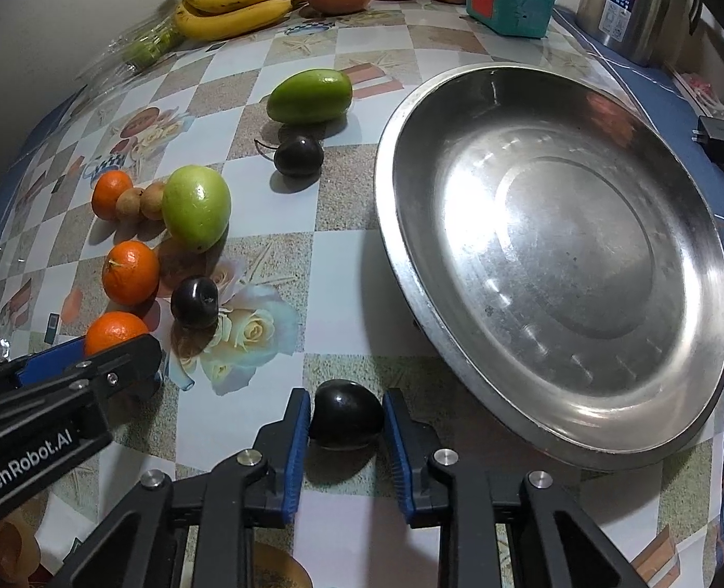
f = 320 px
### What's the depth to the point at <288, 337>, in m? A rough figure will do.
Depth: 0.14 m.

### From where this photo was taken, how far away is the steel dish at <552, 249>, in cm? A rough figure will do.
The steel dish at <552, 249> sits about 14 cm away.

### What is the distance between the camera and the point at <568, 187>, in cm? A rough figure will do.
I'd say 15 cm.

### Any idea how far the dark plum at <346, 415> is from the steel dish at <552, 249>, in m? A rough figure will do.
Straight line: 0.13 m.

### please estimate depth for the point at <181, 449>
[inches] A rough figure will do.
5 in or so.

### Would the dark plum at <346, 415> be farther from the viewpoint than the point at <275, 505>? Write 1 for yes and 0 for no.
1

